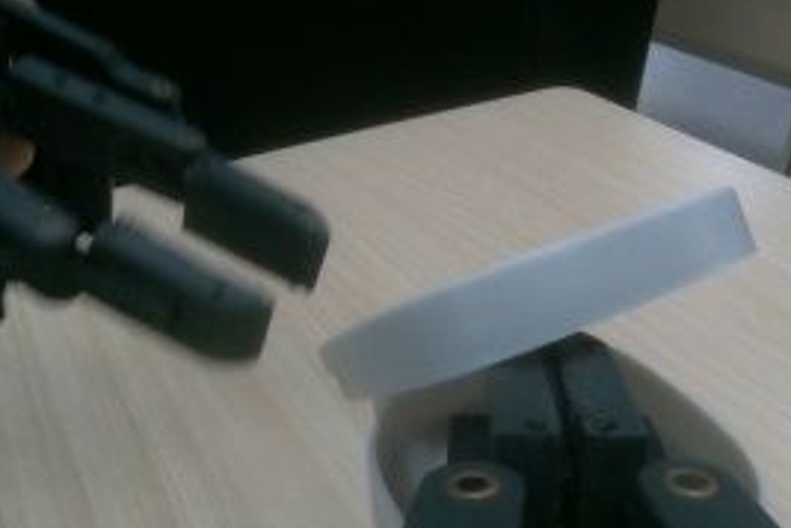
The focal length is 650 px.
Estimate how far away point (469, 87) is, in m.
1.14
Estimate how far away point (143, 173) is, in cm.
18.2
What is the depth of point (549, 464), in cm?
7.7
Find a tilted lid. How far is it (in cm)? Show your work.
Location: (543, 292)
Endpoints: (521, 255), (555, 340)
Size in the image = sqrt((555 - 521)**2 + (340 - 255)**2) = 92 px
True size ~ 1.3 cm
Distance = focal length * true size / size in the image = 650 * 1.3 / 92 = 9.2 cm
